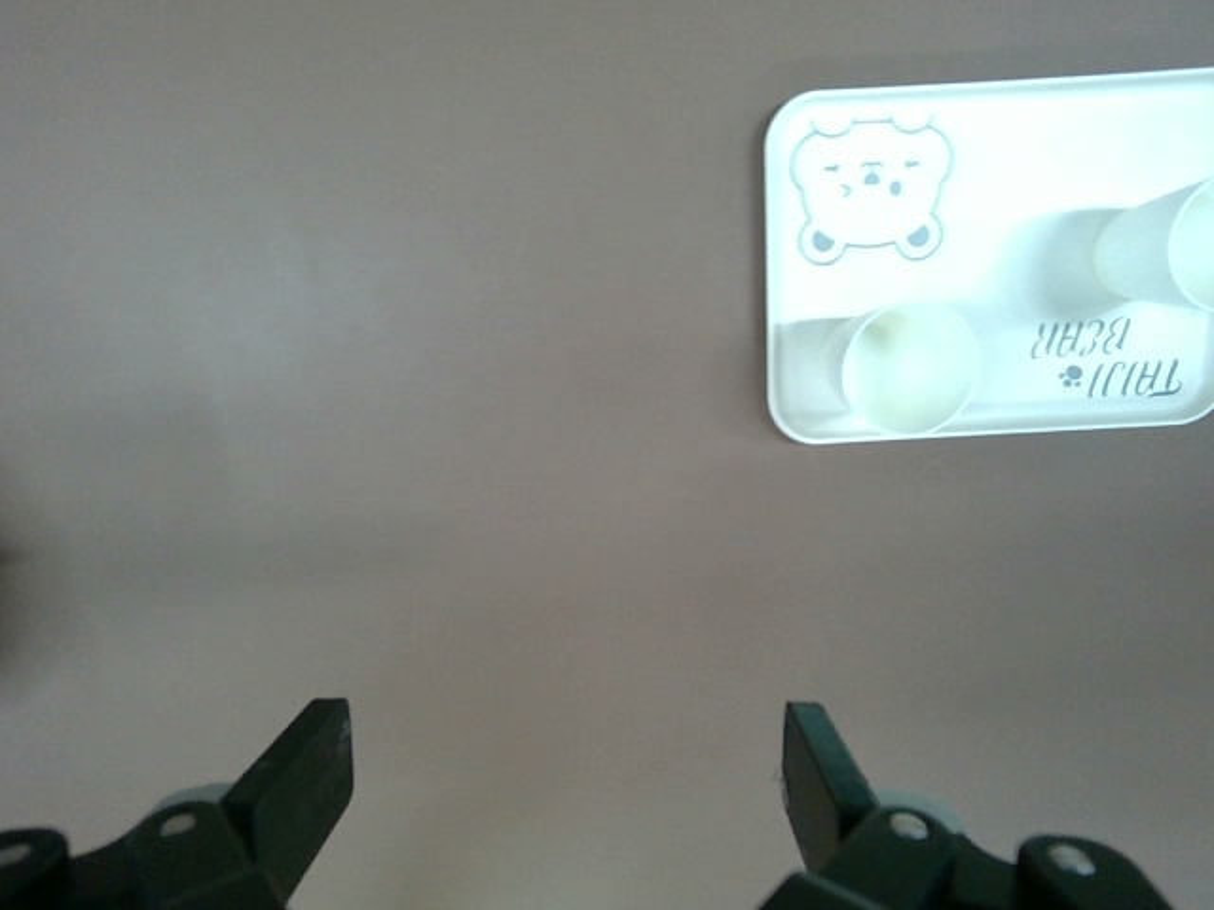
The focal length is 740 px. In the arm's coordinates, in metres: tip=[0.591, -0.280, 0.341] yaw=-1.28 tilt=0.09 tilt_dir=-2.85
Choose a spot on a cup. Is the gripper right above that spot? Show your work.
Cup: at (1152, 256)
Going straight down, the gripper lands at: (598, 465)
Gap right in the image: about 0.321 m
Gap up in the image: about 0.127 m
Image right, in the arm's axes = (cos(yaw), sin(yaw)) = (cos(-1.28), sin(-1.28)) = (0.287, -0.958)
Image up, in the arm's axes = (-sin(yaw), cos(yaw)) = (0.958, 0.287)
Move = gap right * image right + gap up * image up = 0.321 * (0.287, -0.958) + 0.127 * (0.958, 0.287) = (0.214, -0.271) m
Goal = tip + move = (0.591, -0.280) + (0.214, -0.271) = (0.805, -0.551) m
Length of the move = sqrt(0.214^2 + (-0.271)^2) = 0.345 m
Lined up (within 0.02 m)? 0.345 >= 0.02, so no
